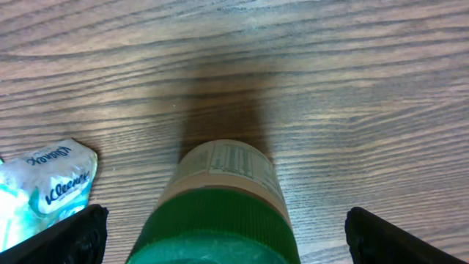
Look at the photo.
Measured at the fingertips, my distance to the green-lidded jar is 2.2 centimetres.
